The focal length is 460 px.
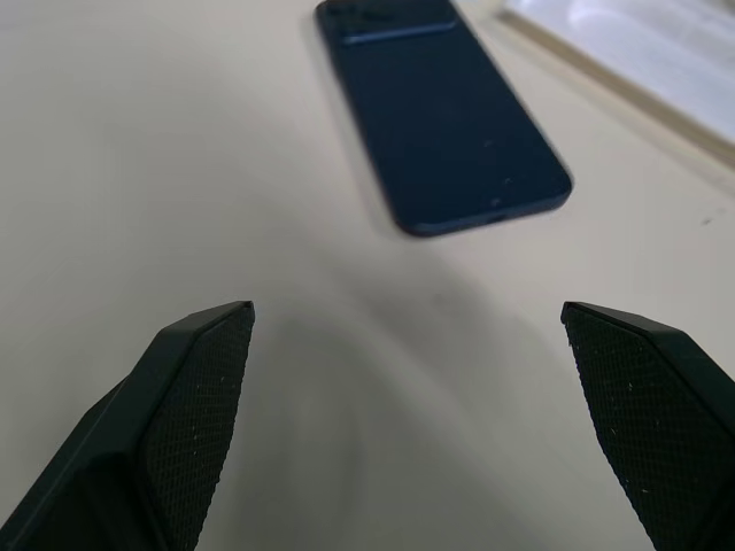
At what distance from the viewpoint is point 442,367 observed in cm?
13.6

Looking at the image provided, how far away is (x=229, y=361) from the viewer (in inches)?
3.44

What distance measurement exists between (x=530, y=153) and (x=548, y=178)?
1.3 cm

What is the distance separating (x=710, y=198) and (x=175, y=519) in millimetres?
213

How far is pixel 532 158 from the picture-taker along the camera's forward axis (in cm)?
16.9

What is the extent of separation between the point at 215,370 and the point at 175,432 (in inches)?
0.66

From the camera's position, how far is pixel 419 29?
20.7 centimetres

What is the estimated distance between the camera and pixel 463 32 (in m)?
0.210

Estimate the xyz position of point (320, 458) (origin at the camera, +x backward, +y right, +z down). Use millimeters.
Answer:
(-122, -13, 48)

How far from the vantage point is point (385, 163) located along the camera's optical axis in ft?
0.545

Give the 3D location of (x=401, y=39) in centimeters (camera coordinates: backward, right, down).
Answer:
(-20.5, 1.5, -11.0)

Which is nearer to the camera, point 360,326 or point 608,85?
point 360,326

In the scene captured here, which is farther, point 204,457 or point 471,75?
point 471,75

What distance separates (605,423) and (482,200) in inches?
3.56

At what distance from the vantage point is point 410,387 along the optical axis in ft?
0.439

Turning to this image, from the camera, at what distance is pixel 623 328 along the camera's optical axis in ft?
0.266

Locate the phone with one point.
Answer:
[442, 127]

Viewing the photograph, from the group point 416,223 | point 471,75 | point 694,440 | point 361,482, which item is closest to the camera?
point 694,440
